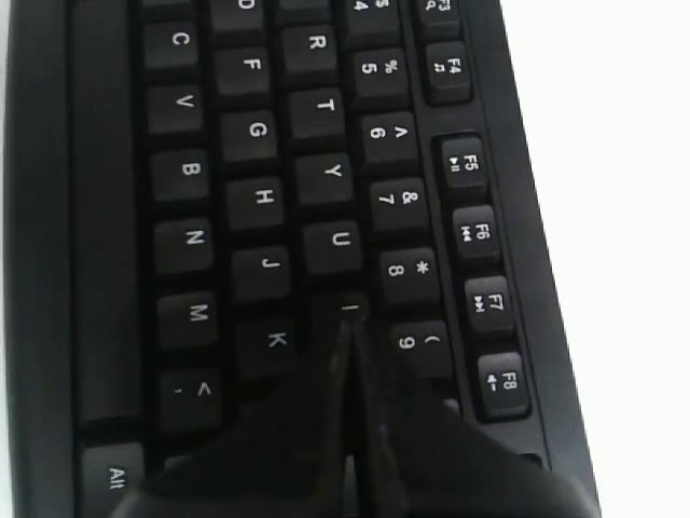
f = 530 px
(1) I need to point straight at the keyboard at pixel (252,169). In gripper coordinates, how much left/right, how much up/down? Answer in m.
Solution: Left: 0.026 meters / up: 0.040 meters
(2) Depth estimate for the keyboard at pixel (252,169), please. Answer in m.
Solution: Roughly 0.144 meters
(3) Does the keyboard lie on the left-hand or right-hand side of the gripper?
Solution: Left
